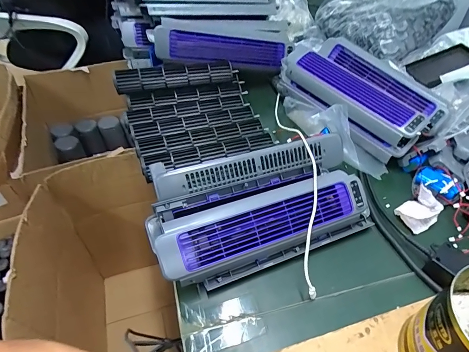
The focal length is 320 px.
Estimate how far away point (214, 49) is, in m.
0.620
